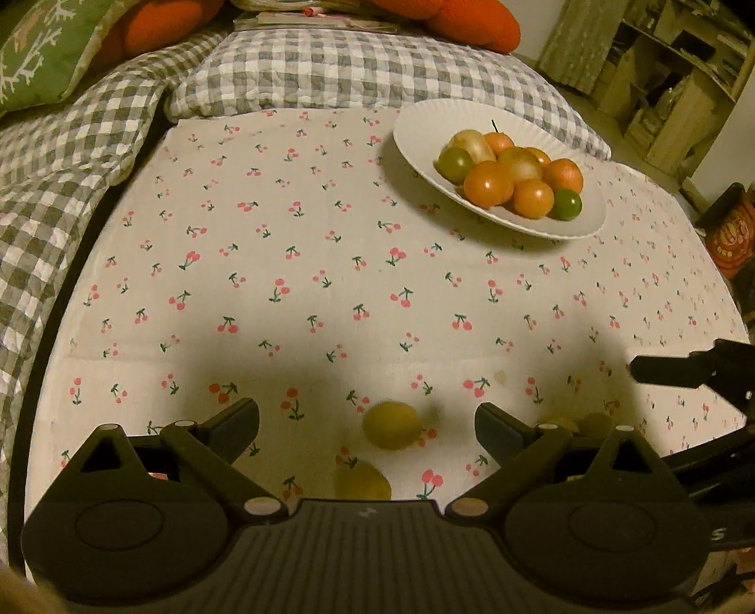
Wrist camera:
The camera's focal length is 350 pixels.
Do you know how wide the yellow-green fruit @ x=391, y=425 is?
Options: 3.1 cm | 6.0 cm
3.1 cm
Say which is more distant from the camera: the white ribbed plate or the cherry-print cloth.
Options: the cherry-print cloth | the white ribbed plate
the white ribbed plate
Looking at this photo, what's the depth of the yellow-green fruit @ x=391, y=425?
Options: 35.2 cm | 8.4 cm | 4.1 cm | 17.2 cm
17.2 cm
